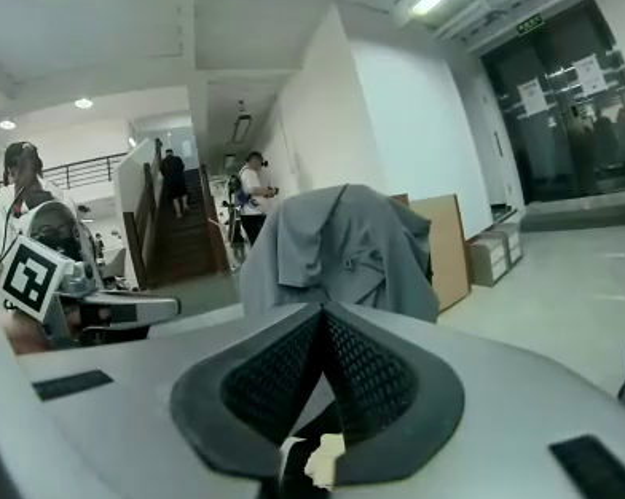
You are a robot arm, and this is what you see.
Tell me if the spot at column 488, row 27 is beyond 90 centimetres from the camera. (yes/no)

yes

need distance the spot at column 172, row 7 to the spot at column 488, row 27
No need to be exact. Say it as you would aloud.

three hundred eighty-four centimetres

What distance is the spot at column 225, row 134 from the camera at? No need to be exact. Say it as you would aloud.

four hundred forty-seven centimetres

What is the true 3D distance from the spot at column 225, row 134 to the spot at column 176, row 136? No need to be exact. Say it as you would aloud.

five hundred centimetres

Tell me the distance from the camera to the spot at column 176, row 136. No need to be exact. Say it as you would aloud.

seven hundred seventy-two centimetres

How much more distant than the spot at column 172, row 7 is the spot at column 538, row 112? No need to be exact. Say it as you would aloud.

one hundred three centimetres

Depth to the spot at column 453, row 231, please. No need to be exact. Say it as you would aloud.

one hundred eighty-six centimetres

